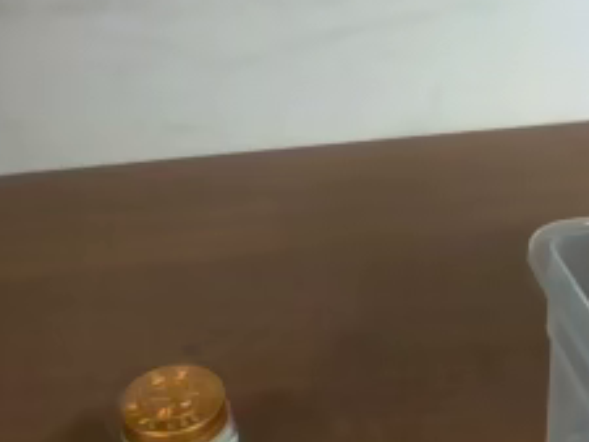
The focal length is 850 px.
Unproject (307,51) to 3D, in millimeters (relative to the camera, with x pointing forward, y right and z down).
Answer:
(598, 9, -118)

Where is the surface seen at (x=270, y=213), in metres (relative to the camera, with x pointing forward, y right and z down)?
(0.537, -0.015, -0.004)

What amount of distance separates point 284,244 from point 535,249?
0.751ft

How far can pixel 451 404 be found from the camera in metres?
0.365

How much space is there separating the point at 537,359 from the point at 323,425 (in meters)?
0.106

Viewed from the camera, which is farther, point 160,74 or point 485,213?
point 160,74

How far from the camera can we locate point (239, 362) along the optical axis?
402mm

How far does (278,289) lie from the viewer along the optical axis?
45.7 cm

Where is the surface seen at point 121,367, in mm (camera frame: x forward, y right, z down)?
(405, -83, 70)

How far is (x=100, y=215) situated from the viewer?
0.551 meters

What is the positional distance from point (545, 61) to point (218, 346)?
13.48 inches

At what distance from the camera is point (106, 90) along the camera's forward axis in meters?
0.601

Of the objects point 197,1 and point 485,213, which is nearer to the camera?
point 485,213

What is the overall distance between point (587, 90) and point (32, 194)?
0.404 m

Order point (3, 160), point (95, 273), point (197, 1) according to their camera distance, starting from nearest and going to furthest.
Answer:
point (95, 273) < point (197, 1) < point (3, 160)

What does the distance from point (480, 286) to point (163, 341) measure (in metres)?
0.166

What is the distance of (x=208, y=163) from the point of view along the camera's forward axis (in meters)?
0.613

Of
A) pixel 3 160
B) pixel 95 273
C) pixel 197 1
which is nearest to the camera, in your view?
pixel 95 273

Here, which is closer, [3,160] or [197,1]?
[197,1]

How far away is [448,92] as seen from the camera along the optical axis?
24.34 inches

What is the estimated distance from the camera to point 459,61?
60.8 cm

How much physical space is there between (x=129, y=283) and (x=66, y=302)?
0.035 meters

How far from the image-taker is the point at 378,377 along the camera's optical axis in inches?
15.09
